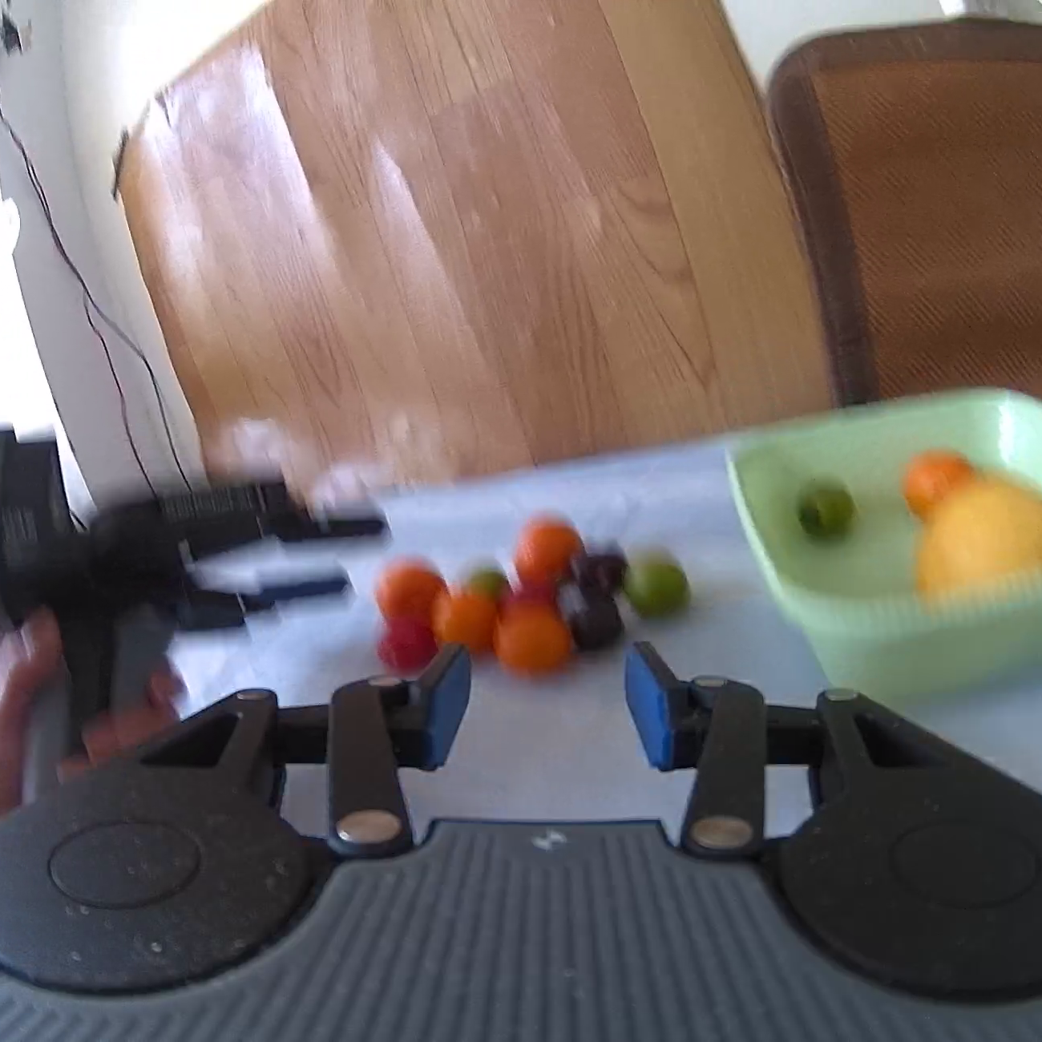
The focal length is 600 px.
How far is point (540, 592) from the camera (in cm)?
27.0
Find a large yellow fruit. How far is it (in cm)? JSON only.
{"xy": [992, 530], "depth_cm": 14.5}
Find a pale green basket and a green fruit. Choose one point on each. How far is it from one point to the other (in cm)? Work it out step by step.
Pale green basket: at (877, 638), depth ≈ 14.2 cm
Green fruit: at (659, 591), depth ≈ 25.1 cm
Offset across the image ≈ 4.1 cm
Depth offset = 25.1 - 14.2 = 10.9 cm
Total distance = √(offset across the image² + depth offset²) = √(4.1² + 10.9²) = 11.6 cm
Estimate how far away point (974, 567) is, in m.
0.146
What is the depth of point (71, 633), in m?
0.177
